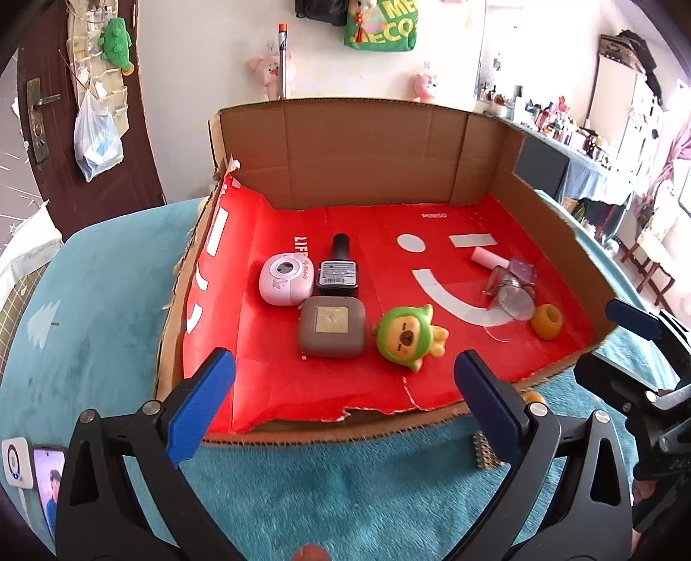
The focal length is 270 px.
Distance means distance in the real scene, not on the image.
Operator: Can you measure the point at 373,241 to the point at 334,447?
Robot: The distance is about 0.205 metres.
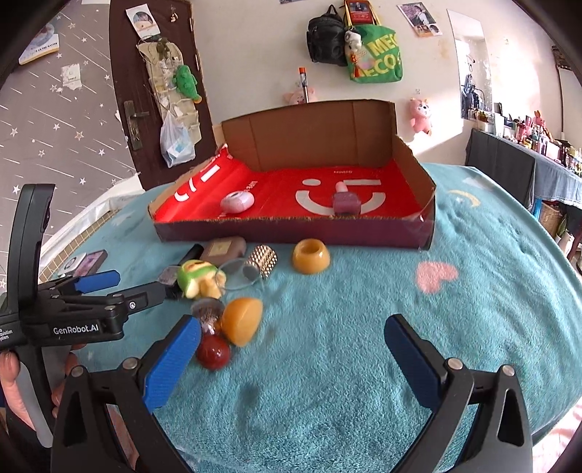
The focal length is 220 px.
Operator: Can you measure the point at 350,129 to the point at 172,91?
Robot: The distance is about 1.133 metres.
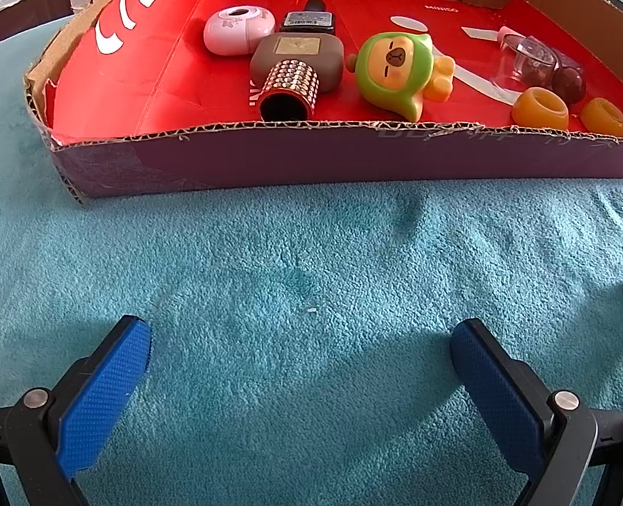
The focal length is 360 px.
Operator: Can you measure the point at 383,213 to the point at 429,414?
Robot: The distance is about 0.077 metres.
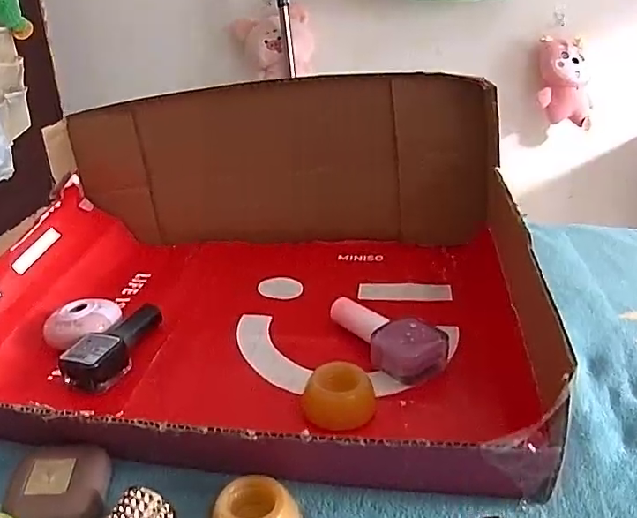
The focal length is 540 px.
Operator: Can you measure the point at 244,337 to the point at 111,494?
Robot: The distance is about 0.134 metres.
